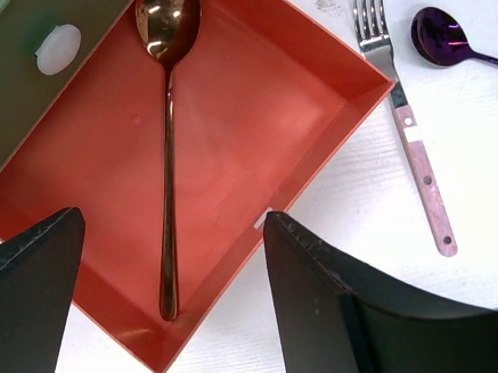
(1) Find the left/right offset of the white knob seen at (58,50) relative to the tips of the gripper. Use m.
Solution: 0.043m left
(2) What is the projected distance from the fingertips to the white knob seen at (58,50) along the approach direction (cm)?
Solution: 5.8cm
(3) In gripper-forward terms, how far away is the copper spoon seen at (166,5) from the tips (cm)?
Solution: 15.1cm
